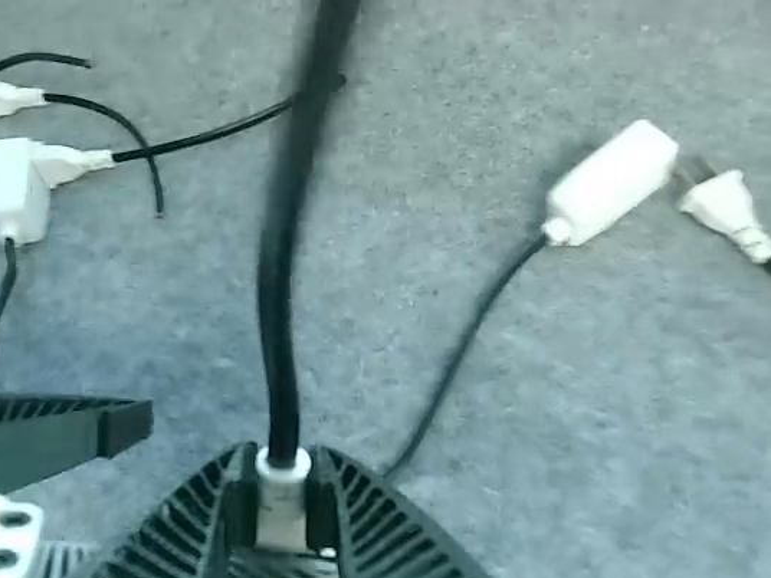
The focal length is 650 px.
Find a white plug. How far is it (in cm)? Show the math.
Location: (25, 168)
Edges: (40, 239), (53, 145)
Apparent size = √((53 − 40)² + (239 − 145)²) = 95 px
Physical size ≈ 5.4 cm
Distance from the camera = focal length × physical size ÷ apparent size = 650 × 5.4 ÷ 95 = 36.9 cm
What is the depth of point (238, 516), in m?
0.119
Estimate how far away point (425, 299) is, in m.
0.300
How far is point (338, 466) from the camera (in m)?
0.128
